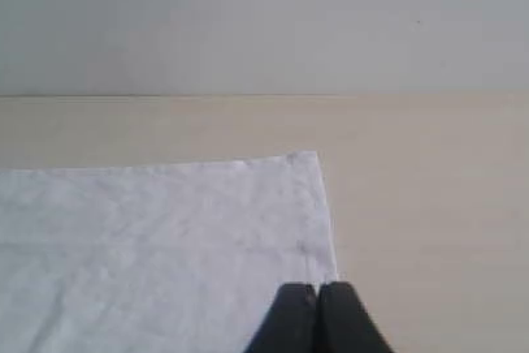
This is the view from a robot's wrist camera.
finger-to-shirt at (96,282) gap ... 323 millimetres
